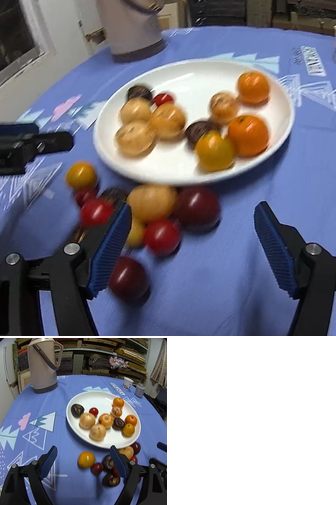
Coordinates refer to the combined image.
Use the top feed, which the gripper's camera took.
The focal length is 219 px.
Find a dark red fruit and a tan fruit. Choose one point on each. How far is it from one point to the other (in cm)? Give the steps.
Dark red fruit: pixel (197, 206), depth ~ 17.0 cm
Tan fruit: pixel (151, 203), depth ~ 17.4 cm
Gap across the image ~ 3.8 cm
Depth gap = 17.4 - 17.0 = 0.4 cm
Distance = sqrt(gap across the image**2 + depth gap**2) = sqrt(3.8**2 + 0.4**2) = 3.8 cm
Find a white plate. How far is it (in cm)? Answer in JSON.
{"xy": [196, 80], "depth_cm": 35.7}
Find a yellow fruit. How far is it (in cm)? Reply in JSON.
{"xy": [81, 175], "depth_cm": 21.6}
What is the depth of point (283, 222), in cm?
17.8
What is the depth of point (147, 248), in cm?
16.6
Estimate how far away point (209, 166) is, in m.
0.206
